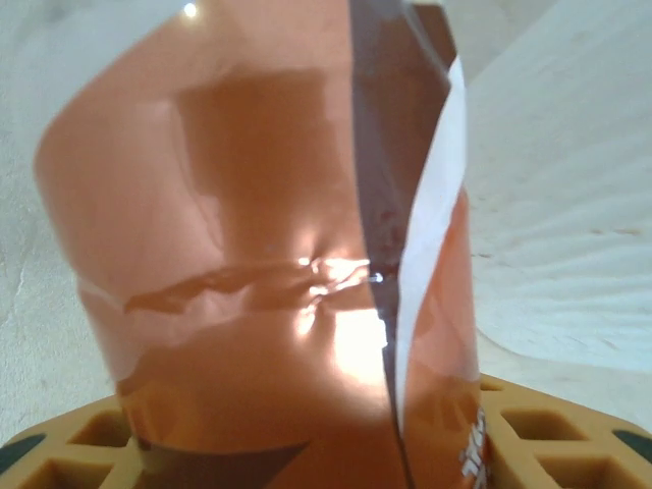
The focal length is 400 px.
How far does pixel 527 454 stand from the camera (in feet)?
0.183

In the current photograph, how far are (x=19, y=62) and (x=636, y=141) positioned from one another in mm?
270

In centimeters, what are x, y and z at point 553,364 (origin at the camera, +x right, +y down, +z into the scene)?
(17.3, 9.1, 29.4)

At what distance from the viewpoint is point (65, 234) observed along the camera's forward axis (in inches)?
7.24

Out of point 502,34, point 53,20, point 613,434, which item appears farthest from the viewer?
point 502,34

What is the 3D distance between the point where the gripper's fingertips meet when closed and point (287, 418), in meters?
0.049

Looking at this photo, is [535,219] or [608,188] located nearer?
[608,188]

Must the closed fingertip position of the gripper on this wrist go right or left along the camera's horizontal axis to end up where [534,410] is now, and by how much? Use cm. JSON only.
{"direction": "right", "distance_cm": 3.5}

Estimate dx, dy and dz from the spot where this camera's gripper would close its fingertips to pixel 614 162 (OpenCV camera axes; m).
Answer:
(0.113, -0.065, 0.059)

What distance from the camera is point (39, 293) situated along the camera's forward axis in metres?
0.176

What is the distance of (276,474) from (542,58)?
22.2 cm

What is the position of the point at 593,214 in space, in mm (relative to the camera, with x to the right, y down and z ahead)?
(113, -11, 164)

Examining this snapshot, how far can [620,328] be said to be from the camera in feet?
0.588

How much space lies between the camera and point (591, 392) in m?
0.303

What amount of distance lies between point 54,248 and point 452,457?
192 millimetres

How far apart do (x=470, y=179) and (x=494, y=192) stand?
20 mm

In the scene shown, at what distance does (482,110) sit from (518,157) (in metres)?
0.050

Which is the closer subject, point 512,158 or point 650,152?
point 650,152

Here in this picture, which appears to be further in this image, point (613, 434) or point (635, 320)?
point (635, 320)

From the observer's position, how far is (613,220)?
0.157 meters

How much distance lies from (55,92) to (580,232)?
25.1 cm

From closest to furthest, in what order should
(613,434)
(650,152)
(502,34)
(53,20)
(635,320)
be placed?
(613,434)
(650,152)
(635,320)
(53,20)
(502,34)

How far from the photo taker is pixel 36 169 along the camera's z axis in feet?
0.607

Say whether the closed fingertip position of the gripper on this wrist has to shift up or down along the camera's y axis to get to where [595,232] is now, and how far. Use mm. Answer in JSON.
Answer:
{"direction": "up", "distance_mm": 38}

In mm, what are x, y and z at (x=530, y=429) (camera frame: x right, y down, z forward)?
(34, 31, 65)

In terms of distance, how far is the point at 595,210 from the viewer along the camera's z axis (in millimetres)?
163

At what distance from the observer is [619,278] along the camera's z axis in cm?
16.4
